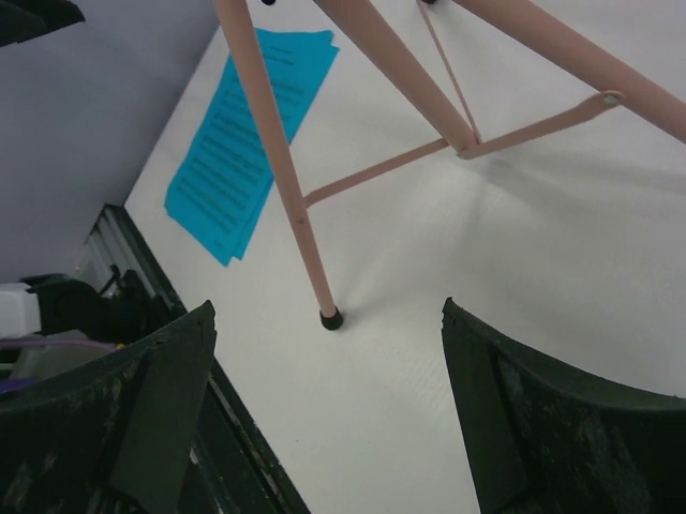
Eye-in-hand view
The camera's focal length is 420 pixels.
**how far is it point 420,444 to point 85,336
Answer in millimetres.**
470 mm

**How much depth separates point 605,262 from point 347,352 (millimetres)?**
109 mm

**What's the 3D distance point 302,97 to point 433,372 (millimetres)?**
353 mm

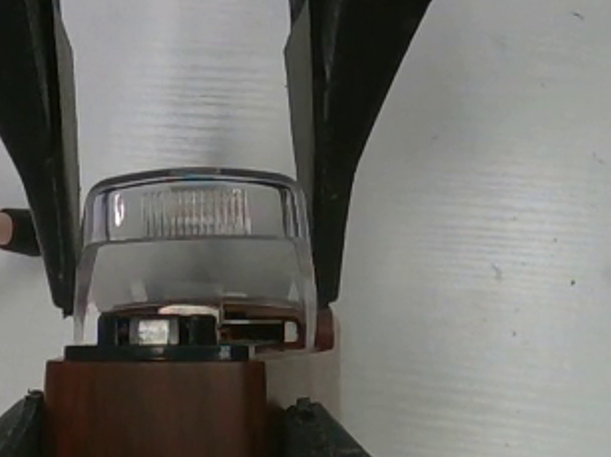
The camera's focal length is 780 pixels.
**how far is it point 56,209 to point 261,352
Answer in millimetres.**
55 mm

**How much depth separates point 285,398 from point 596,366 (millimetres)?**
187 mm

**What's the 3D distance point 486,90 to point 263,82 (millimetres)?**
97 mm

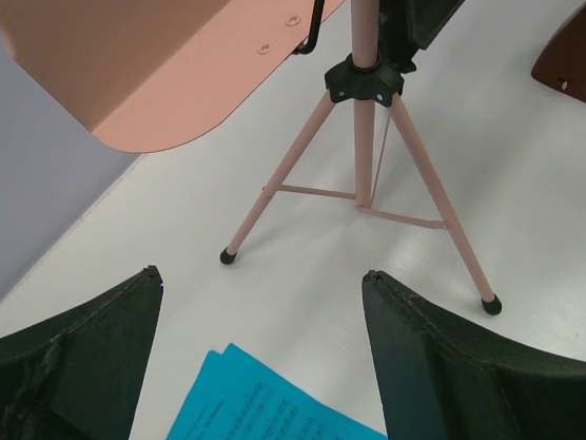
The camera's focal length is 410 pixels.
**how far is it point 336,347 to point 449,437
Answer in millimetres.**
439 mm

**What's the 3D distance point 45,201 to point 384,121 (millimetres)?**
518 mm

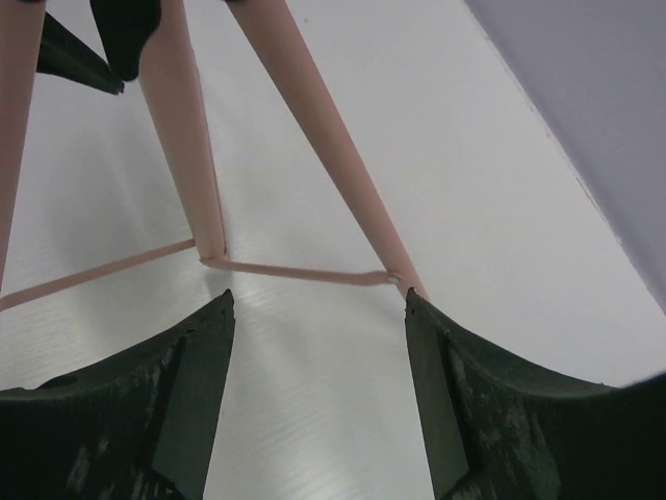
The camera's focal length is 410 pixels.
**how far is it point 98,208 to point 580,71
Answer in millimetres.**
462 mm

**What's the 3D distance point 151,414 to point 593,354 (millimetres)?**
386 mm

